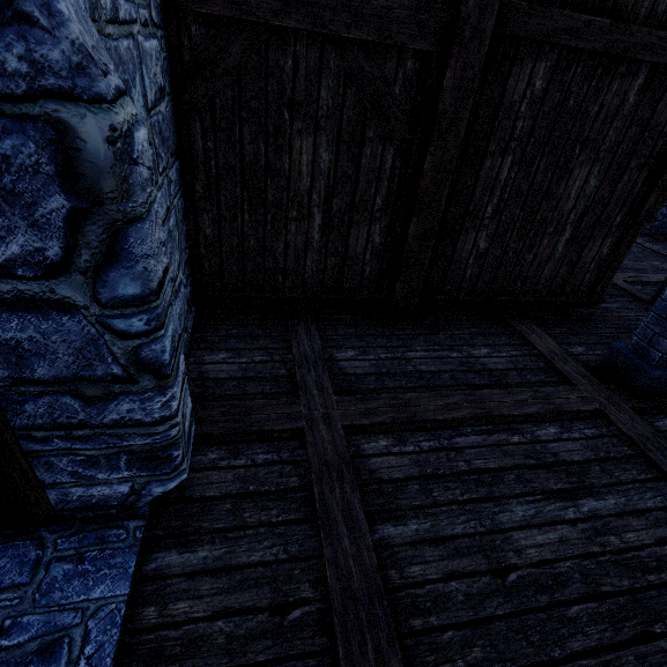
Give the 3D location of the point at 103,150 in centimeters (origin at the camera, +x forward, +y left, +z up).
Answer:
(122, 76, 60)

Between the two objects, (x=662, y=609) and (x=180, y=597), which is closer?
(x=180, y=597)

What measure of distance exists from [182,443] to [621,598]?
2.82 meters

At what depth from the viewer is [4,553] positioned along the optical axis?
2055 millimetres

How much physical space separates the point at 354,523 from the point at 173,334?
1.65 meters

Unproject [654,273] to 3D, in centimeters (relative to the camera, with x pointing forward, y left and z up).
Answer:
(745, -650, 121)

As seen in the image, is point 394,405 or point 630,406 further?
point 630,406

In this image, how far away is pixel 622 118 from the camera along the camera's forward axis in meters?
3.90

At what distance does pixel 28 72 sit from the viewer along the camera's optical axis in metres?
1.06

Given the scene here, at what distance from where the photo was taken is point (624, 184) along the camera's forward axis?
14.3 ft

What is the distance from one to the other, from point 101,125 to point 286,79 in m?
2.53

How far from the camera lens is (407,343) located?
4300 millimetres

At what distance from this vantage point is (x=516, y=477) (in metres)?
2.92

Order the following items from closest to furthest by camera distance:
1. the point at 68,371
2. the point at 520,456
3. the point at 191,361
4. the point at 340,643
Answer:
the point at 68,371 → the point at 340,643 → the point at 520,456 → the point at 191,361

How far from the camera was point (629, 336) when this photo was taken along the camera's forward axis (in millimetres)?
5074

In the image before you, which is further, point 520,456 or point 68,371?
point 520,456

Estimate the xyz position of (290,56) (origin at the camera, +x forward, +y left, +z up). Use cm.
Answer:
(309, 36, 233)

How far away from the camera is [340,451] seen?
2892 mm

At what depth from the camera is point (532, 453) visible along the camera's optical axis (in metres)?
3.14

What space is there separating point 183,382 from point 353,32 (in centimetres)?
309

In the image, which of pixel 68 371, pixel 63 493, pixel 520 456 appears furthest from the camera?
pixel 520 456

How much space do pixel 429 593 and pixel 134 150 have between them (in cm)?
265

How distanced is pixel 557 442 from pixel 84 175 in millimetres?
3797
